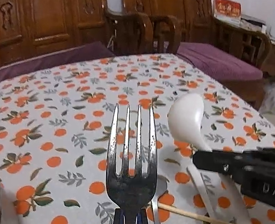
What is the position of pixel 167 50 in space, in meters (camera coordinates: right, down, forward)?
(0.125, -0.268, 0.874)

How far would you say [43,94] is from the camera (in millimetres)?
459

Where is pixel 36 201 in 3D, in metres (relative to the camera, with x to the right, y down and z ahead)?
(-0.128, 0.107, 0.223)

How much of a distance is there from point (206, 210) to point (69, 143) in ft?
0.74

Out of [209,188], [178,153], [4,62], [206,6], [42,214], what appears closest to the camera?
[42,214]

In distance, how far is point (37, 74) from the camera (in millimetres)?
569

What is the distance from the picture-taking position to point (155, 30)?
37.25 inches

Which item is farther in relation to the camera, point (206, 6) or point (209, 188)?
point (206, 6)

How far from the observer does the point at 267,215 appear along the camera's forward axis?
0.22m

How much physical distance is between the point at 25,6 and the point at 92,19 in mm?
417

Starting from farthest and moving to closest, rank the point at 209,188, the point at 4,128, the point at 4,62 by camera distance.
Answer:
the point at 4,62 > the point at 4,128 > the point at 209,188

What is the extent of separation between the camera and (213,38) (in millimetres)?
1479

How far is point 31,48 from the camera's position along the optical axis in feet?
3.52

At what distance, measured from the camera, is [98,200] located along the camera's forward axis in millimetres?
234

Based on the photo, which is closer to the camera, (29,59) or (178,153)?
(178,153)

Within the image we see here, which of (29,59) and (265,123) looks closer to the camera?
(265,123)

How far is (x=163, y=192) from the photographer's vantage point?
246mm

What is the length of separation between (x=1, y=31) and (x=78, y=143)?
1090 millimetres

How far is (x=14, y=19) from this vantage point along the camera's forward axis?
3.228 feet

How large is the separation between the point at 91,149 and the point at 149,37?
0.57 metres

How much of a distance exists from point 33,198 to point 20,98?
297mm

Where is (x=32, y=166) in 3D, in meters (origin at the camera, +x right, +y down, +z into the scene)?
(-0.155, 0.073, 0.271)

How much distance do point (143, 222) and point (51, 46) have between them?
1.22 meters
